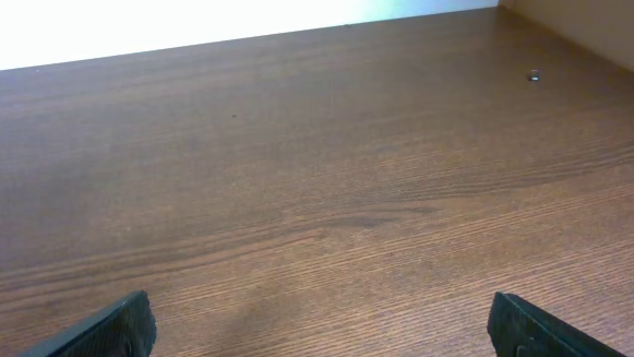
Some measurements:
proximity winner the spot at (x=325, y=158) vs the spot at (x=515, y=221): spot at (x=515, y=221)
deeper object, the spot at (x=156, y=57) vs the spot at (x=621, y=141): spot at (x=156, y=57)
the spot at (x=25, y=169) camera distance (inches): 14.0
the spot at (x=25, y=169) → the spot at (x=456, y=133) length (inches): 17.4
distance to the spot at (x=456, y=133) minus distance to the spot at (x=292, y=297) (inches): 5.1
Euclidean the spot at (x=325, y=158)–the spot at (x=292, y=297) (inches): 5.9
